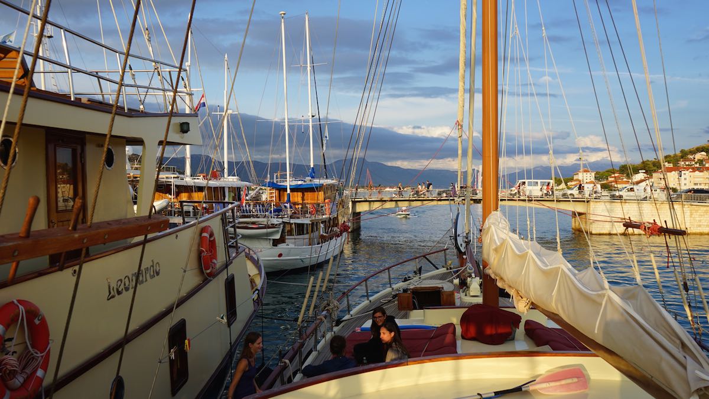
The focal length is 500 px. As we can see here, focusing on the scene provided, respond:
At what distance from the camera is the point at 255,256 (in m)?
16.8

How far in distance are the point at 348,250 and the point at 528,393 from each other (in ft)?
117

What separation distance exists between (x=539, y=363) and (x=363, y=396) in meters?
1.82

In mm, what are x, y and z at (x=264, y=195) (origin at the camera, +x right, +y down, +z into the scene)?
(-8846, -350, 49625)

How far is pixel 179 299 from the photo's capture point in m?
7.66

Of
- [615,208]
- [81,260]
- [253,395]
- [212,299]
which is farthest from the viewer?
[615,208]

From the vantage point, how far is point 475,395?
172 inches

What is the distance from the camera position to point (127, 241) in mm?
8094

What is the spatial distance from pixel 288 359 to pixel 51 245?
4.93 metres

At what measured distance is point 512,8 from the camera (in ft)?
42.5

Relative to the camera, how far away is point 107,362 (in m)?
5.83

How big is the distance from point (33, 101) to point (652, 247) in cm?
3893

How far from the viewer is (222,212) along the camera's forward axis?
9.57m

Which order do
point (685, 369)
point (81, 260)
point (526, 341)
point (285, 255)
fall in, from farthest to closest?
point (285, 255), point (526, 341), point (81, 260), point (685, 369)

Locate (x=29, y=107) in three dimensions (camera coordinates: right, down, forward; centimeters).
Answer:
(-369, -105, 571)

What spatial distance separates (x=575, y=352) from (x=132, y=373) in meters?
5.26

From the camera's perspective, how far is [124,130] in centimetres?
746

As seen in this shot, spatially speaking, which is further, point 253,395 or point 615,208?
point 615,208

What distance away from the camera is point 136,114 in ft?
25.5

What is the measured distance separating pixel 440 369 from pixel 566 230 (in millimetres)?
53486

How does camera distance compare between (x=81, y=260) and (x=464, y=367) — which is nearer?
(x=81, y=260)

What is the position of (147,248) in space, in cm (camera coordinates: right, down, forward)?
(-278, 66, 674)

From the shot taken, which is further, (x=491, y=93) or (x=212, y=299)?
(x=212, y=299)
